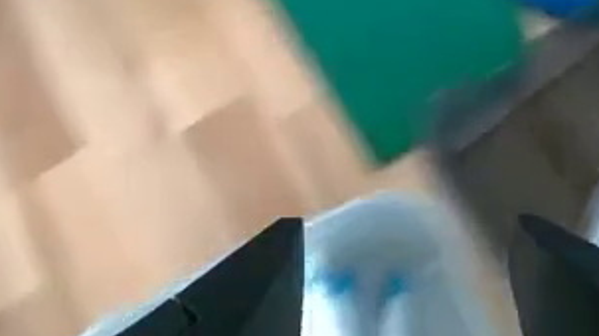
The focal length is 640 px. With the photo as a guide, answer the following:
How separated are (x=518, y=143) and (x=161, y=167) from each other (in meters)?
0.167

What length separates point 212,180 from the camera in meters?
0.304

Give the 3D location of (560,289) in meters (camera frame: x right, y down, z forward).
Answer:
(0.035, 0.016, 0.083)

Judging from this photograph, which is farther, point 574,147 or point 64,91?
point 64,91

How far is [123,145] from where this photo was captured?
1.038ft

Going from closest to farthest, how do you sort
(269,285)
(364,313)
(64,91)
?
(269,285) < (364,313) < (64,91)

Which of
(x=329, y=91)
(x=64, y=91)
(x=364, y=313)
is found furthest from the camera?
(x=64, y=91)

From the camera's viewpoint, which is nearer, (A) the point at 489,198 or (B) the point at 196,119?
(A) the point at 489,198

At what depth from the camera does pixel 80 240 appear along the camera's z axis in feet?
1.013

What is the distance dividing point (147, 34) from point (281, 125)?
3.43 inches

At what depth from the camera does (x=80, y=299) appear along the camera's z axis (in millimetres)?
302

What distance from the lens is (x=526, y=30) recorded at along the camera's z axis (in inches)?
11.51

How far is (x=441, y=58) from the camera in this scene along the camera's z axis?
0.296 metres

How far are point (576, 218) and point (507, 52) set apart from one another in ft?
0.271

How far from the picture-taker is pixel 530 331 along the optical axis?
0.306ft

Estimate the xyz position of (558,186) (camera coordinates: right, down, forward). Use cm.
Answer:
(11.5, 0.8, 27.5)

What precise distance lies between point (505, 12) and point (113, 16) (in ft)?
0.650

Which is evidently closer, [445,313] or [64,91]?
[445,313]

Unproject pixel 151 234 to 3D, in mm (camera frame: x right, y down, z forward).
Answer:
(-67, 30, 304)

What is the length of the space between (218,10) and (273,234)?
9.73 inches

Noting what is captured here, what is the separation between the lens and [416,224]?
20.5 centimetres

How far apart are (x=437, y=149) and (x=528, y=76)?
2.17 inches

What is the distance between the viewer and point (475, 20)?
0.297 meters
